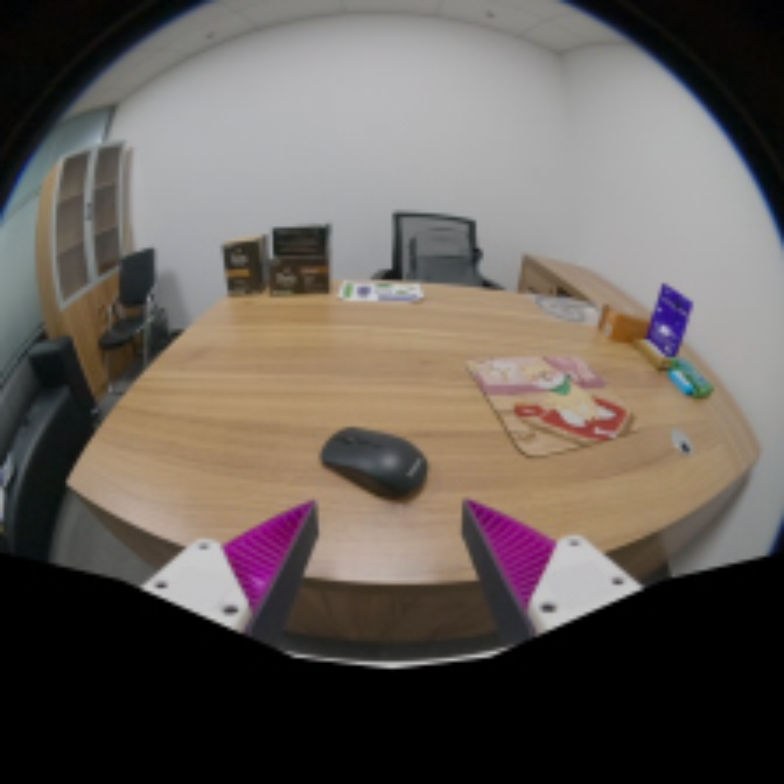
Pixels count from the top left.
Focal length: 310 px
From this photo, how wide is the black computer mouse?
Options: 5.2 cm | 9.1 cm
5.2 cm

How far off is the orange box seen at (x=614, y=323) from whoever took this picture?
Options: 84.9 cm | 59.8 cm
59.8 cm

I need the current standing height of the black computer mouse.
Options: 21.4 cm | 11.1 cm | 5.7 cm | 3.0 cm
3.0 cm

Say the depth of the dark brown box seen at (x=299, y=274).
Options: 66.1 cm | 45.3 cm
66.1 cm

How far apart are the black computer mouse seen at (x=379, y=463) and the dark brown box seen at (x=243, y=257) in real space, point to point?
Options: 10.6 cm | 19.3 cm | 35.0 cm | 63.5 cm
63.5 cm

